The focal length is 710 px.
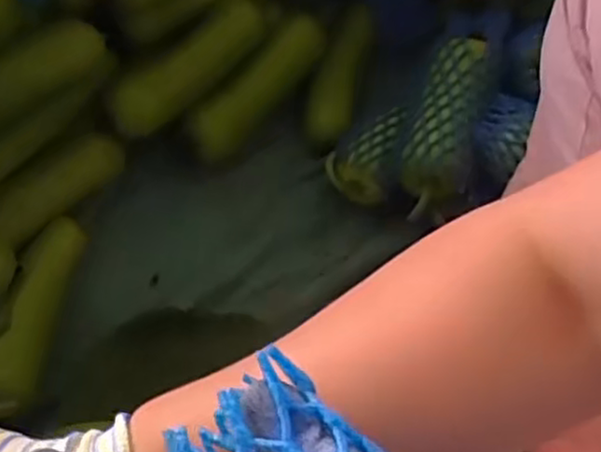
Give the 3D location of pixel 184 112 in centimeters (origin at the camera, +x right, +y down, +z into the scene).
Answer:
(-11.6, -11.4, 70.1)

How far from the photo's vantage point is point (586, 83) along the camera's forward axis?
494mm

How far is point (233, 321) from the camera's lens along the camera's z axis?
648mm

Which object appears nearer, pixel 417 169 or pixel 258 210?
pixel 417 169

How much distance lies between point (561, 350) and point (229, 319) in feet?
1.336

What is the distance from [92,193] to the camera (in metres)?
0.671

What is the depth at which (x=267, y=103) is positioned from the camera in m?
0.754

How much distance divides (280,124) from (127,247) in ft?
0.699

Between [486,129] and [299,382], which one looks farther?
[486,129]

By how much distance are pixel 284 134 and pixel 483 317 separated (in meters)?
0.505

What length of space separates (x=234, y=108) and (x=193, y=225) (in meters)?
0.132

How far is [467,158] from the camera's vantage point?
2.088 ft

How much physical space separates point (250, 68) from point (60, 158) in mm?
222

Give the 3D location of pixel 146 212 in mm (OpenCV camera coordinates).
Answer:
(-151, -13, 689)

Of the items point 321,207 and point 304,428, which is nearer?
point 304,428

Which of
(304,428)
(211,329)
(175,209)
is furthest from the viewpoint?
(175,209)

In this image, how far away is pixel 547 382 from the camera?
0.282 metres

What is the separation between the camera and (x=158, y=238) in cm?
68.7

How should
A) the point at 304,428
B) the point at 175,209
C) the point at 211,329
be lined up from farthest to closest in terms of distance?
the point at 175,209, the point at 211,329, the point at 304,428

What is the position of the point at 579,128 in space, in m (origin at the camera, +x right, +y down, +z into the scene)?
(0.186, -0.067, 0.499)

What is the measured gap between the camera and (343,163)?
2.299 feet

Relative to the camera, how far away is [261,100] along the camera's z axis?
2.463 ft

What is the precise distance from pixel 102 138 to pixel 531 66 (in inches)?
16.15
